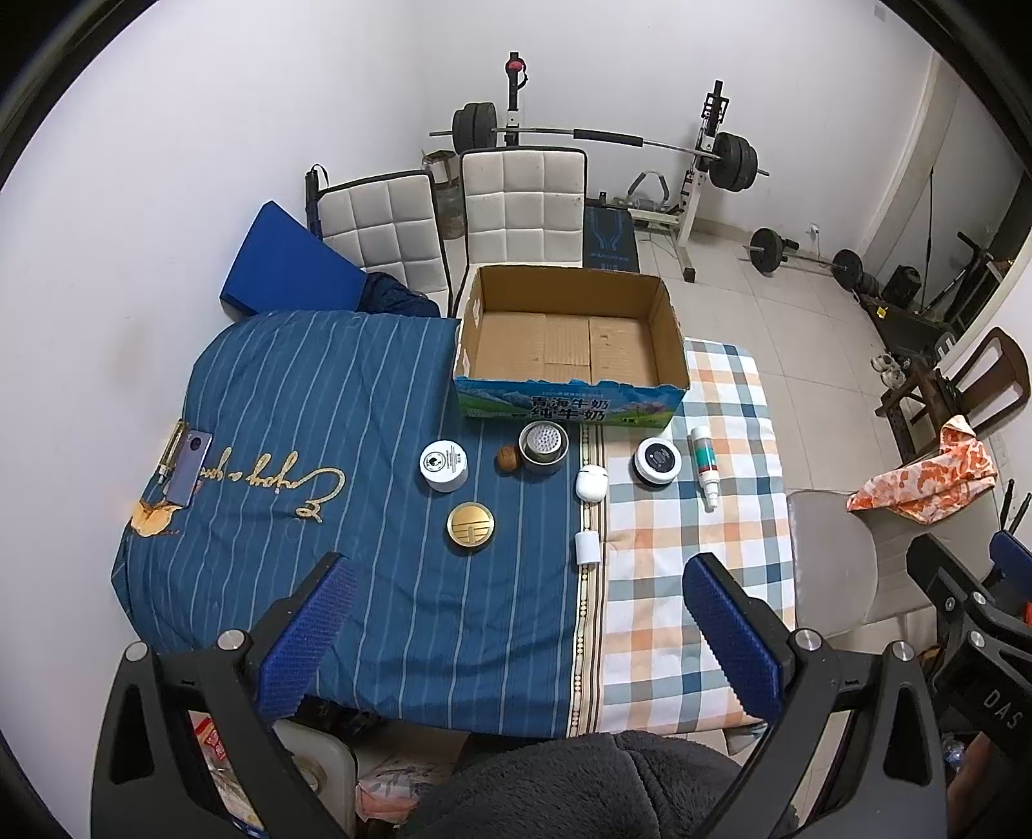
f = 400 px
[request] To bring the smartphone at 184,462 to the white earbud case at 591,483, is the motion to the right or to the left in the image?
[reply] right
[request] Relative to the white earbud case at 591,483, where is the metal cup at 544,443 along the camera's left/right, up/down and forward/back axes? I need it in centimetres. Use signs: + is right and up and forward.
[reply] (-6.8, 5.7, -0.4)
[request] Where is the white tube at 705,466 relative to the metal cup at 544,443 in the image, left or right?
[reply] right
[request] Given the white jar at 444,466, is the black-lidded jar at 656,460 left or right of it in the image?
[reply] right
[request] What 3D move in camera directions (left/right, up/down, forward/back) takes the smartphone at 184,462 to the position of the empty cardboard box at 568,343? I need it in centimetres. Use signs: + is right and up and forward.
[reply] (74.3, 21.7, 12.2)
